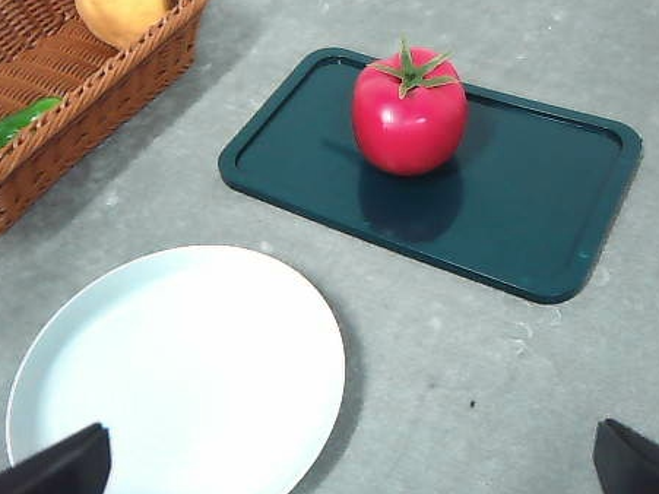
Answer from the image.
Compared with the spot at pixel <519, 217>, the spot at pixel <357, 15> is farther from the lens by 7in.
From the lens, the spot at pixel <224, 395> is about 14in away.
The estimated distance from the spot at pixel <357, 15> to the spot at pixel <579, 278> is 13in.
